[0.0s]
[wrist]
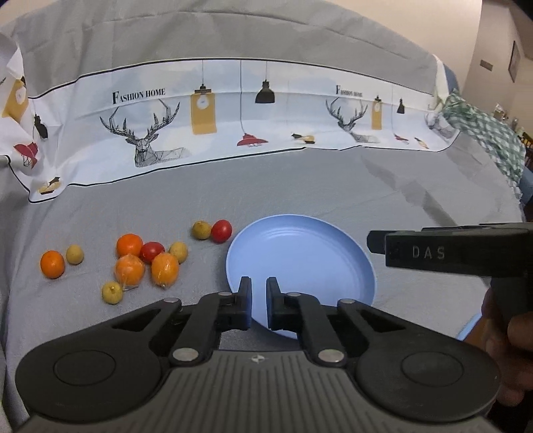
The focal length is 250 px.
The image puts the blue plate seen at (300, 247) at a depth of 36.7 centimeters.
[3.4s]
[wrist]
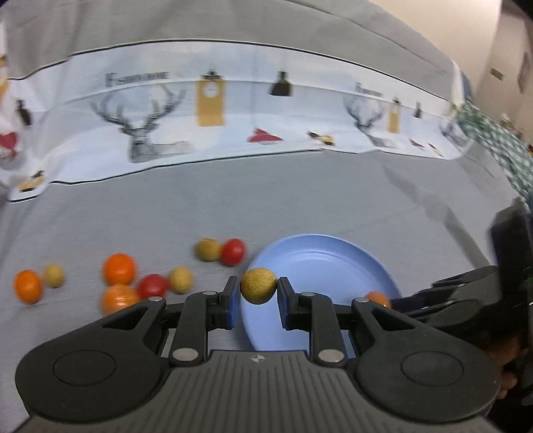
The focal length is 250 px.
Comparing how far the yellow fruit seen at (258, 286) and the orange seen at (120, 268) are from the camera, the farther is the orange.
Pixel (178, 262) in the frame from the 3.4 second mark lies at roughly 28.4 centimeters from the camera.
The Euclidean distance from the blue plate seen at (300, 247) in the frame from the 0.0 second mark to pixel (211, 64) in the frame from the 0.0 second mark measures 48.0 centimeters.
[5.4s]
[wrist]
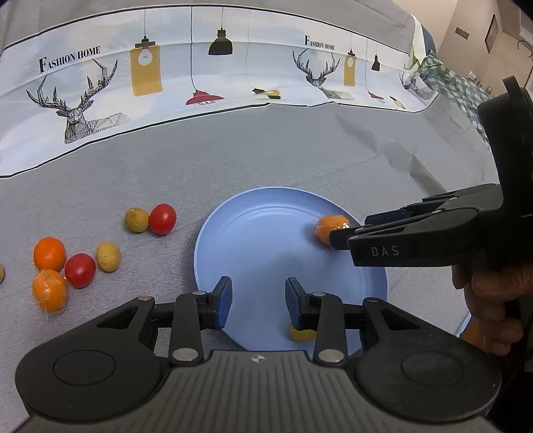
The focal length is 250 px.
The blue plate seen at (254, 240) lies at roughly 26.7 centimeters from the camera.
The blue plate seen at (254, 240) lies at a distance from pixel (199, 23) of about 47.3 centimeters.
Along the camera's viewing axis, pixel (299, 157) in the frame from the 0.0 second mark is 56.6 centimeters out.
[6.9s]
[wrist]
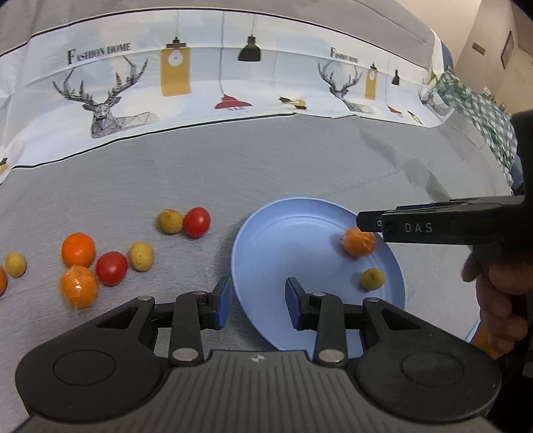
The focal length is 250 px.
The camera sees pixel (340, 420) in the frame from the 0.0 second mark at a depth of 3.7 centimeters.
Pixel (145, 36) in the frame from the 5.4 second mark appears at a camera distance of 34.8 centimeters.
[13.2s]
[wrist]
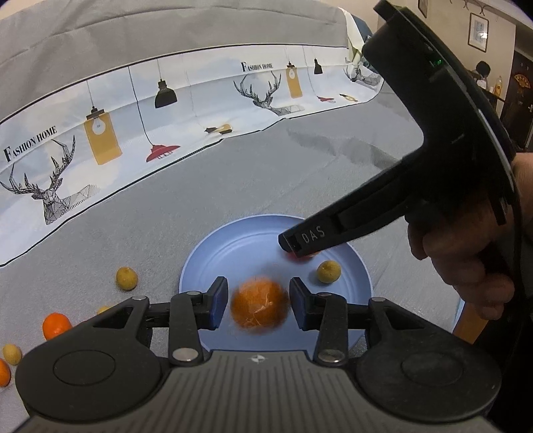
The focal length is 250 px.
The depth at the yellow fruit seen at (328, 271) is 26.1 centimeters.
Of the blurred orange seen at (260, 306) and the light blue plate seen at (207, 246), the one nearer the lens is the blurred orange.
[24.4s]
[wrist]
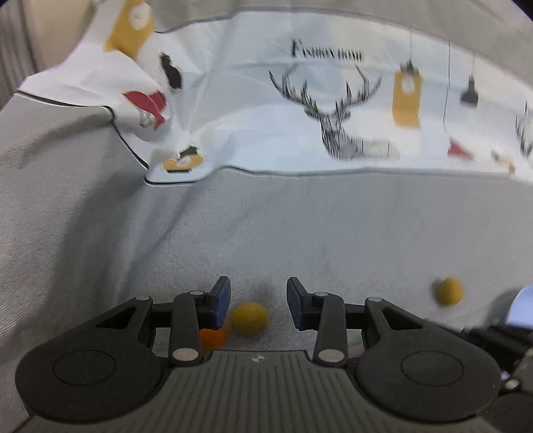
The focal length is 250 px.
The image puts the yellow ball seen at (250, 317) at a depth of 17.9 centimeters.
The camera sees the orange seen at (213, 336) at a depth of 16.1 centimeters.
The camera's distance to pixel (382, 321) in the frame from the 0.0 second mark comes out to 7.7 centimeters.
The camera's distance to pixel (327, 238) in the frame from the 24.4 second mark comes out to 24.7 centimeters.
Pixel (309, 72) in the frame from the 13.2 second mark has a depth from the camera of 78.9 centimeters.
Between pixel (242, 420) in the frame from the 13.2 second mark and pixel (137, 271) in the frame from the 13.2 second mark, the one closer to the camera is pixel (242, 420) in the frame from the 13.2 second mark.
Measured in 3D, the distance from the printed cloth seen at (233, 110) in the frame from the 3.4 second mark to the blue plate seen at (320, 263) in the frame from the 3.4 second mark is 39.6 centimeters.
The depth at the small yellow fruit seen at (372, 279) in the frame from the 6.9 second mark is 25.5 centimeters.
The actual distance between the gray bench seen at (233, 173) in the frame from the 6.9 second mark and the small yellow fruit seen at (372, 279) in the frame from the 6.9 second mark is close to 22.8 centimeters.
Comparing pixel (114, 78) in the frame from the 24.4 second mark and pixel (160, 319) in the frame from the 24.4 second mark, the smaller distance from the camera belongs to pixel (160, 319) in the frame from the 24.4 second mark.
